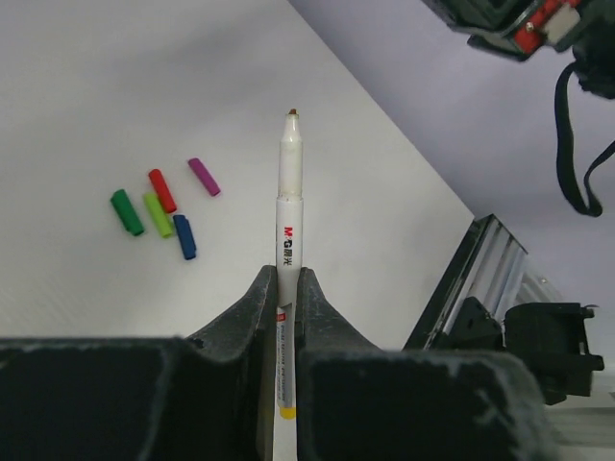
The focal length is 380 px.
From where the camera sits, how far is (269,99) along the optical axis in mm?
476

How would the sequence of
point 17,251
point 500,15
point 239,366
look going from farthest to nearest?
point 17,251 > point 500,15 > point 239,366

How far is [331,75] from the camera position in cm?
56.8

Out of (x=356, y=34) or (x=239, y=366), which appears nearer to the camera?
(x=239, y=366)

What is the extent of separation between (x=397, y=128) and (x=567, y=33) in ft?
1.662

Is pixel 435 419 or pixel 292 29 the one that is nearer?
pixel 435 419

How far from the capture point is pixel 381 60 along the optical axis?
1.949ft

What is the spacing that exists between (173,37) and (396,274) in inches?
15.29

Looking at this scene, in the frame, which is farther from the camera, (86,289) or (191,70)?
(191,70)

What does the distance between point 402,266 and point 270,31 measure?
1.240ft

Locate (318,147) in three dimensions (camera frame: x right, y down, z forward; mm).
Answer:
(16, -111, 486)

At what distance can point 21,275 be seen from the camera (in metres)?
0.270

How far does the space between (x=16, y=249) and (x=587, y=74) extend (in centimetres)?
36.0

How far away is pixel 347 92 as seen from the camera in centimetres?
57.0

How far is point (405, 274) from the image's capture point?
477 mm

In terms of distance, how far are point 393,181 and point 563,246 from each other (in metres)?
0.312

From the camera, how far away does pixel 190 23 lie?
1.512 feet

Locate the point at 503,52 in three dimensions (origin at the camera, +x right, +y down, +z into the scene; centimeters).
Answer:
(7.2, -6.7, 13.7)

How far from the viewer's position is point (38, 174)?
30.3cm

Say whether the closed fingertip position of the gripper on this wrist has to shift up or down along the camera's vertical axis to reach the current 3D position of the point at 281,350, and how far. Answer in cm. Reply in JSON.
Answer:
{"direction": "down", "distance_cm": 2.6}

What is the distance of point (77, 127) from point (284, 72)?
0.919 ft

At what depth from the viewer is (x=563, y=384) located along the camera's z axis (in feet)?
1.077

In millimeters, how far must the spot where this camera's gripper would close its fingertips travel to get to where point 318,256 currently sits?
266

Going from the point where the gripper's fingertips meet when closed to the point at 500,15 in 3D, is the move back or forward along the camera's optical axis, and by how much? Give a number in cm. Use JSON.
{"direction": "back", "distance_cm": 3.2}

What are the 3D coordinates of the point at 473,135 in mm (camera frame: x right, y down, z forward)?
(260, -152, 583)

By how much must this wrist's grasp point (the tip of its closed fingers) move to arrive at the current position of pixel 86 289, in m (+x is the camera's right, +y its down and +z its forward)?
(-0.170, 0.025, 0.138)

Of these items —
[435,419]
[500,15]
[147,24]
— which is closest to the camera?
[435,419]
